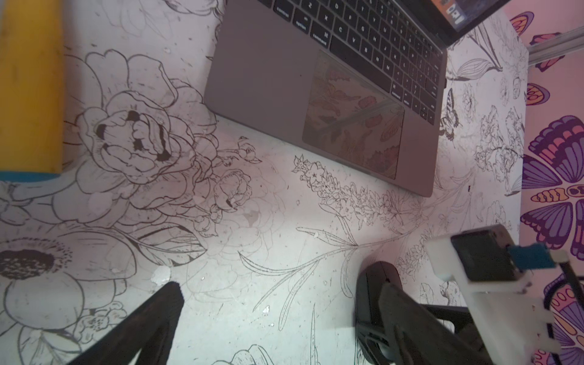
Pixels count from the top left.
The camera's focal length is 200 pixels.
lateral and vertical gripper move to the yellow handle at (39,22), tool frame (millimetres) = left 119, up 107
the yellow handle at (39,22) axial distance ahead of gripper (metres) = 0.060
